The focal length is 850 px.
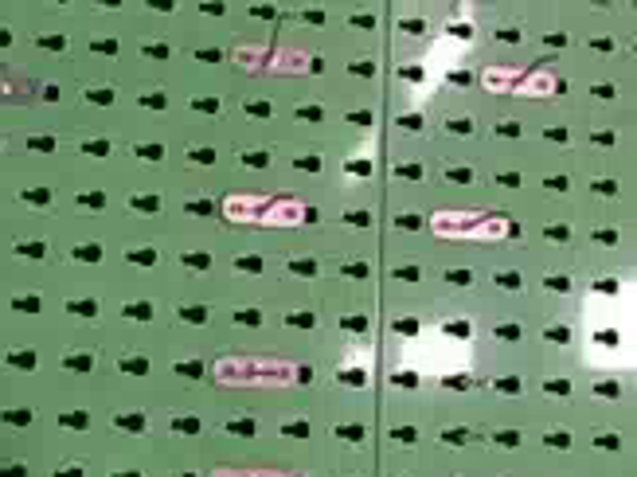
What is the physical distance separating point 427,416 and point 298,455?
4.95 inches

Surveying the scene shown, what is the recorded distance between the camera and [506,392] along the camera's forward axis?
0.818 m

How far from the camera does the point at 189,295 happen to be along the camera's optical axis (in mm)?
767

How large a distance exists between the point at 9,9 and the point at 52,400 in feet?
1.211

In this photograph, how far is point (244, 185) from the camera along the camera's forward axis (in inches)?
31.26

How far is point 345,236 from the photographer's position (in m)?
0.803

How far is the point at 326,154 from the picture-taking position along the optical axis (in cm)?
81.4

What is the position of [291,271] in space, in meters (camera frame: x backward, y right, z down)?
(-0.787, -0.027, 0.031)

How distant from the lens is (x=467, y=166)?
0.837 metres

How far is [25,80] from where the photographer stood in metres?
0.775

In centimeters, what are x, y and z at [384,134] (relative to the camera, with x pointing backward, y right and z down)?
(-82.8, 6.3, -10.0)

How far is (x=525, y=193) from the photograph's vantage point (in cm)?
84.3

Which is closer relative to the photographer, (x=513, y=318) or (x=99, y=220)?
(x=99, y=220)

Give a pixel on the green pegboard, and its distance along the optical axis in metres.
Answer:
(119, 267), 0.761 metres

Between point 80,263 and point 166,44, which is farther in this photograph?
point 166,44

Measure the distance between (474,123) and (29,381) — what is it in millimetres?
488

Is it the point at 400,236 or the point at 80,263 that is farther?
the point at 400,236

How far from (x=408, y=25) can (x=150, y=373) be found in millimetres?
429
